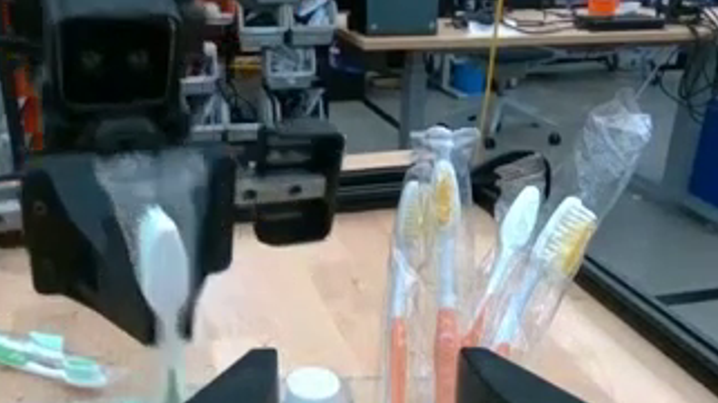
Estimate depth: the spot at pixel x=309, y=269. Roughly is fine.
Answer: 61 cm.
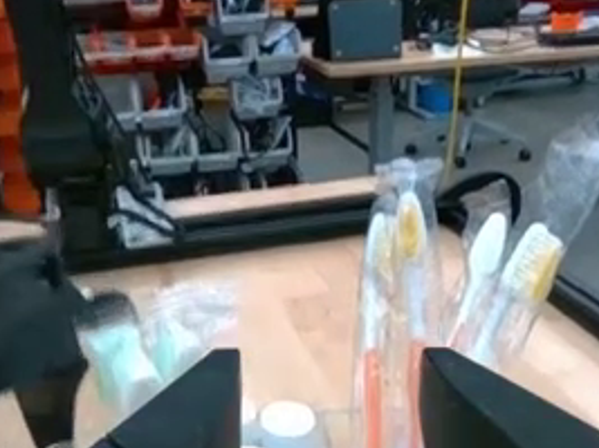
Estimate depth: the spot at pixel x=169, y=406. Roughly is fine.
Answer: 8 cm.
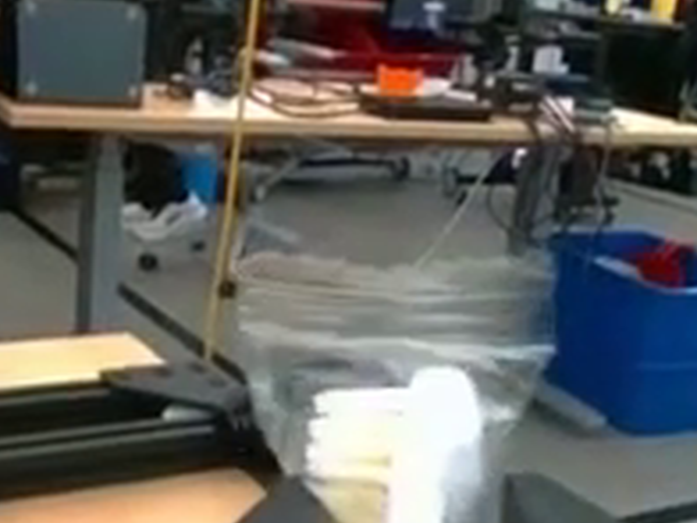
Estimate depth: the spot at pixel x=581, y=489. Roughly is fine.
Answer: 253 cm.
